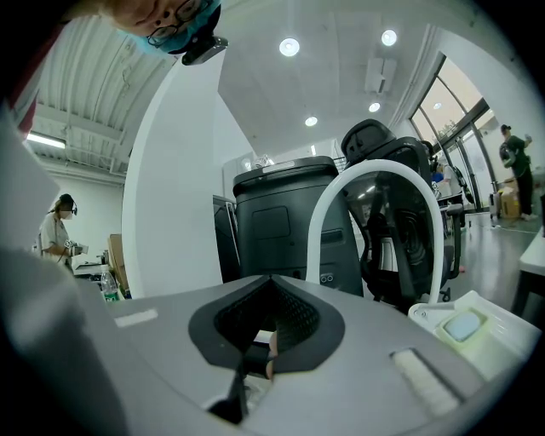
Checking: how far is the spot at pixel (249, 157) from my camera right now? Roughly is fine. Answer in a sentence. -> Measured from the camera, the spot at pixel (249, 157) is 71 inches away.
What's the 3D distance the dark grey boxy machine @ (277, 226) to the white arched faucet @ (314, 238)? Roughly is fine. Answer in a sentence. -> The vector from the dark grey boxy machine @ (277, 226) to the white arched faucet @ (314, 238) has a length of 15 inches.
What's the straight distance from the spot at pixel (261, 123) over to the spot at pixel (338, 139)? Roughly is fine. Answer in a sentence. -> The segment joining the spot at pixel (261, 123) and the spot at pixel (338, 139) has a length of 139 inches.
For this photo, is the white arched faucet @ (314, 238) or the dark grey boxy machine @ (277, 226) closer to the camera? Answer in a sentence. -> Comparing the white arched faucet @ (314, 238) with the dark grey boxy machine @ (277, 226), the nearer to the camera is the white arched faucet.
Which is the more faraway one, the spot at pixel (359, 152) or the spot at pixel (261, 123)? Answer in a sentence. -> Between the spot at pixel (261, 123) and the spot at pixel (359, 152), the one that lies farther from the camera is the spot at pixel (261, 123).
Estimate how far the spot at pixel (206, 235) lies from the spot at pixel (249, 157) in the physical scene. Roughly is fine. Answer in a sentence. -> The distance from the spot at pixel (249, 157) to the spot at pixel (206, 235) is 67 inches.
